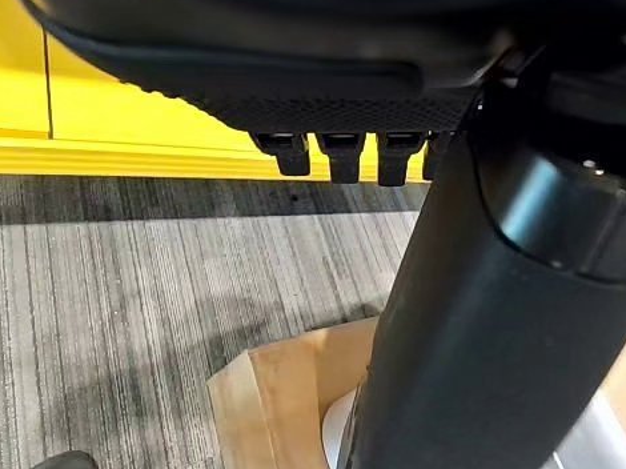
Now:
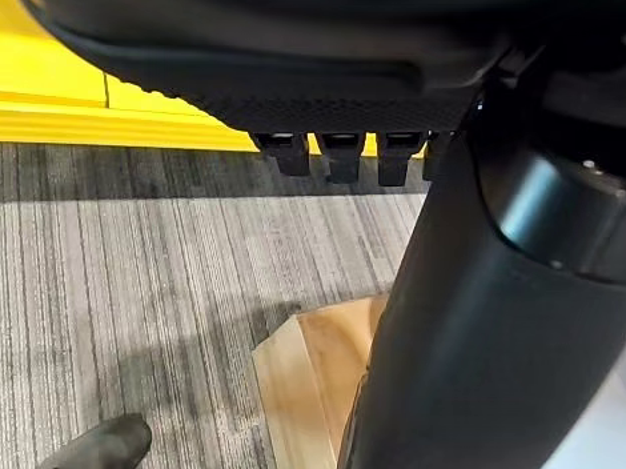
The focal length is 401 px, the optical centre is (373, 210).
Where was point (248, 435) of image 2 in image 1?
[201, 467]
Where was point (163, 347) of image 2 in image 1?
[112, 378]
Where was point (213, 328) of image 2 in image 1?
[167, 356]
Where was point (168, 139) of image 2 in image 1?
[117, 168]
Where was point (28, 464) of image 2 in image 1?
out of view
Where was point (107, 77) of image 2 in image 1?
[51, 106]
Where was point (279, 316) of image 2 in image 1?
[237, 342]
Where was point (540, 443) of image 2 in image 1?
on the gripper
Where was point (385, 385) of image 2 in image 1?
on the gripper
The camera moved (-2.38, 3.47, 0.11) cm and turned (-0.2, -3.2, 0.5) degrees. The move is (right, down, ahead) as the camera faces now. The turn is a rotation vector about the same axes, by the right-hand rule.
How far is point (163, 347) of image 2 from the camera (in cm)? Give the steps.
In image 1: (112, 378)
Lens distortion: small
Corrected for the turn = (112, 378) rotated by (0.2, 3.2, -0.5) degrees = (145, 373)
Shift in y = 373 − 347 = 26 px
Pixels from centre = 373 − 210 = 163 px
Depth = (focal length × move down − pixels from centre × move ahead) / shift = (401 × 3.47 − 163 × 0.11) / 26 = (1391.47 − 17.93) / 26 = 1373.54 / 26 = 52.8 cm
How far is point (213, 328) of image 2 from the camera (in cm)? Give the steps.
In image 1: (167, 356)
Lens distortion: small
Corrected for the turn = (167, 356) rotated by (0.2, 3.2, -0.5) degrees = (196, 352)
Shift in y = 352 − 328 = 24 px
Pixels from centre = 352 − 210 = 142 px
Depth = (focal length × move down − pixels from centre × move ahead) / shift = (401 × 3.47 − 142 × 0.11) / 24 = (1391.47 − 15.62) / 24 = 1375.85 / 24 = 57.3 cm
